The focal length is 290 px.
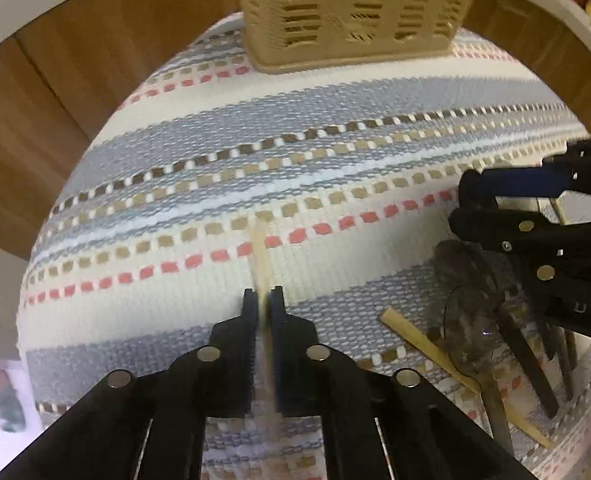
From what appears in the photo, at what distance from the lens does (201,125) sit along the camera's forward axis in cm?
15.8

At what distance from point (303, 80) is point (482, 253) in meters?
0.156

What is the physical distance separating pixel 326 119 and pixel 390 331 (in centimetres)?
12.3

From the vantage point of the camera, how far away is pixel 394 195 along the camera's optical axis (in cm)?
14.9

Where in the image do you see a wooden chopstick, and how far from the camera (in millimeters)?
(261, 256), 136 millimeters

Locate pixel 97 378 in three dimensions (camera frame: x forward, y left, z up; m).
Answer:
(0.111, 0.100, -0.075)

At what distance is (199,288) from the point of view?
13.0 cm

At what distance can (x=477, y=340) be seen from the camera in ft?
0.413

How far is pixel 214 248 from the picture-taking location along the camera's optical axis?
136 millimetres

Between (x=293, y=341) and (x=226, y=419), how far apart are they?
2.54 inches

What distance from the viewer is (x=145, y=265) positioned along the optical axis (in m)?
0.131

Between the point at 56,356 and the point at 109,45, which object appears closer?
the point at 56,356

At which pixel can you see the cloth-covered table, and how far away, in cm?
(313,141), 15.7 cm

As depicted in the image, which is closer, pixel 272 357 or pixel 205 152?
pixel 272 357

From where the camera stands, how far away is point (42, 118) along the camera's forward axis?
0.240 m

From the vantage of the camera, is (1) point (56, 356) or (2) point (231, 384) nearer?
(2) point (231, 384)

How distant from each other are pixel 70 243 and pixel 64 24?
9.56 inches

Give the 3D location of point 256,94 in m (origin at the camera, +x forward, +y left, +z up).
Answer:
(0.167, 0.023, 0.093)

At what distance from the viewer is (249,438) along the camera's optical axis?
110 millimetres
